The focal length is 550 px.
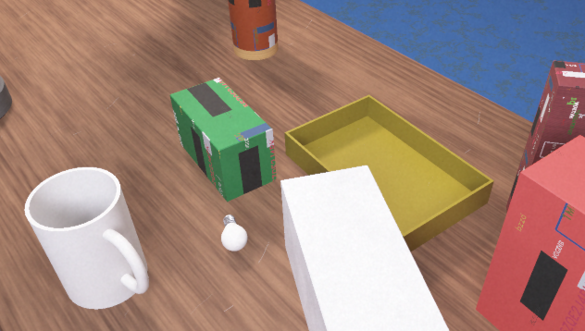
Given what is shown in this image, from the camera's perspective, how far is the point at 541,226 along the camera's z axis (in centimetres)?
37.7

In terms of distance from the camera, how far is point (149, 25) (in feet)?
2.990

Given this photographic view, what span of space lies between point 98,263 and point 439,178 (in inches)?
14.21

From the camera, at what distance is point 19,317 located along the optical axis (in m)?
0.498

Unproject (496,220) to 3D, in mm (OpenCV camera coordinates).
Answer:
(212, 57, 562)

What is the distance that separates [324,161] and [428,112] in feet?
0.550

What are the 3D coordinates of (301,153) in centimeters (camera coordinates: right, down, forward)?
(1.0, -1.3, 61.9)

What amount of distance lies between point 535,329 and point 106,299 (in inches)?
14.31

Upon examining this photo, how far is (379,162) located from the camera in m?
0.633

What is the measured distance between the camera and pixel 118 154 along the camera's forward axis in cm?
66.5

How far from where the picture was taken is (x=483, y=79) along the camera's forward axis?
81.04 inches

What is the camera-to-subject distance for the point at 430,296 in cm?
38.8

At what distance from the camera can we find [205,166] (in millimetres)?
619

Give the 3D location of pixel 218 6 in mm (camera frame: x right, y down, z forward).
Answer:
(-125, -272, 958)

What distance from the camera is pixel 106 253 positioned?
0.464m
